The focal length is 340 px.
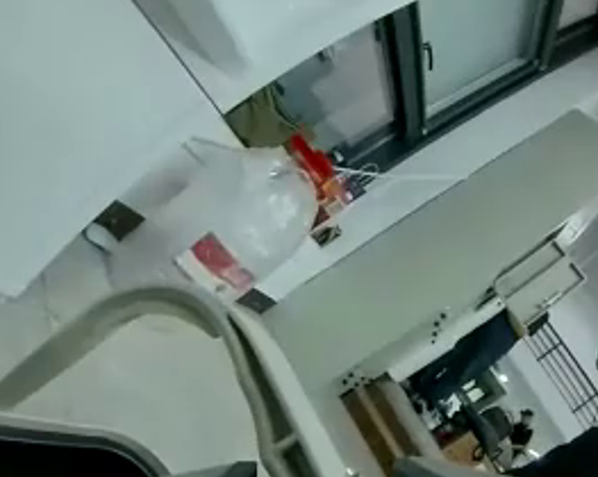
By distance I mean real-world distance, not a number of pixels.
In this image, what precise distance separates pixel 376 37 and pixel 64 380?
139.5cm

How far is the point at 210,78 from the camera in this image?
1.137 feet

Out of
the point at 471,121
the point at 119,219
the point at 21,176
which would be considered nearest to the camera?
the point at 21,176

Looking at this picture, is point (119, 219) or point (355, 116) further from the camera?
point (355, 116)

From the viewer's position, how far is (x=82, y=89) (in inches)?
11.42

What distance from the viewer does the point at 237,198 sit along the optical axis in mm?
657

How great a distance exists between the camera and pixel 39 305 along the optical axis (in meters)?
0.47

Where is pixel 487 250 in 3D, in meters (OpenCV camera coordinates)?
(0.762, 0.034, 1.279)

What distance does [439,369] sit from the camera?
2.39 m

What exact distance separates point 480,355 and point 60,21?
277.0 cm

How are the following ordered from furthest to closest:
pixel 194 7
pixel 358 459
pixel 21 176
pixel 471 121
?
pixel 471 121 > pixel 358 459 > pixel 21 176 > pixel 194 7

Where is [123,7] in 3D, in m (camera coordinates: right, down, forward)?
(-0.148, -0.199, 0.257)

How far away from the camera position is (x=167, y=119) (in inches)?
14.13

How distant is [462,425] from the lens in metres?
2.30

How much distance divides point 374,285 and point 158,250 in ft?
3.07

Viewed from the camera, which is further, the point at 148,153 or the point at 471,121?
the point at 471,121

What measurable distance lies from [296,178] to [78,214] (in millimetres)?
415

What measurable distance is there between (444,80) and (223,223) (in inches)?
51.73

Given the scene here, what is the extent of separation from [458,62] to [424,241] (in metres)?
0.82

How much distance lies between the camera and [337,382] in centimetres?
132.7

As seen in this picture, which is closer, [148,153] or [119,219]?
[148,153]

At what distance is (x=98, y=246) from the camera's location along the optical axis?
72.6 centimetres

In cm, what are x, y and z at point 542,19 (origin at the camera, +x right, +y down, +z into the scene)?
(108.9, -106.9, 128.3)
